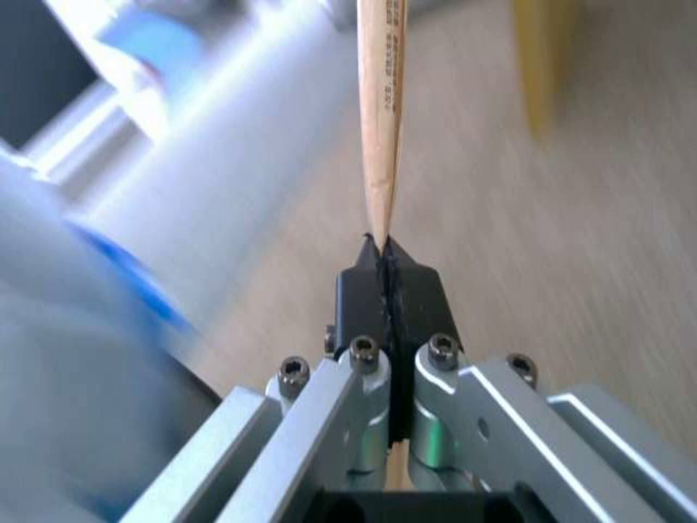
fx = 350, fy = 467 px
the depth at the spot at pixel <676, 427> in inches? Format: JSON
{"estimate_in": 11.1}

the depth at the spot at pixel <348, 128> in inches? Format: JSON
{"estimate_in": 39.2}

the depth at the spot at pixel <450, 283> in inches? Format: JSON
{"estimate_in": 19.1}

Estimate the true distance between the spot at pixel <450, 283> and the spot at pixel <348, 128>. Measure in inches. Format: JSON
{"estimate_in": 24.1}

